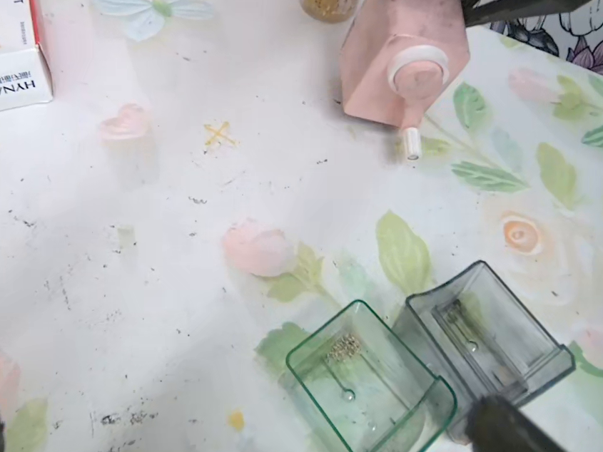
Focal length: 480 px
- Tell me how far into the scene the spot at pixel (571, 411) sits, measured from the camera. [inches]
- 10.8in
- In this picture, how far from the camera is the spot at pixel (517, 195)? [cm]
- 34.5cm
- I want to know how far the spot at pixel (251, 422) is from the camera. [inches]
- 9.5in
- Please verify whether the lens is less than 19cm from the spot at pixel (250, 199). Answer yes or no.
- no
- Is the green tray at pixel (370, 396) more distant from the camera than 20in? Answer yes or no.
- no
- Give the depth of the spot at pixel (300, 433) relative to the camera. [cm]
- 24.3cm
